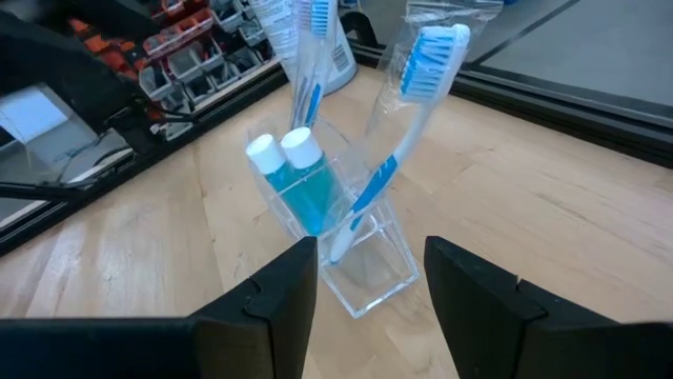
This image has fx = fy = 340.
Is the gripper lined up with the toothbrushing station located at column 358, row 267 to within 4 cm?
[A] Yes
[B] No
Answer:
[B]
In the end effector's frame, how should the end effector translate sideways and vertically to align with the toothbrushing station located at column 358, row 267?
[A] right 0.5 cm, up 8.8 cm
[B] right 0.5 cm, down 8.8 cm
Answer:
[B]
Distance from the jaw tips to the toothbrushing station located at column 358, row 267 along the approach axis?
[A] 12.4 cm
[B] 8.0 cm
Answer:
[A]
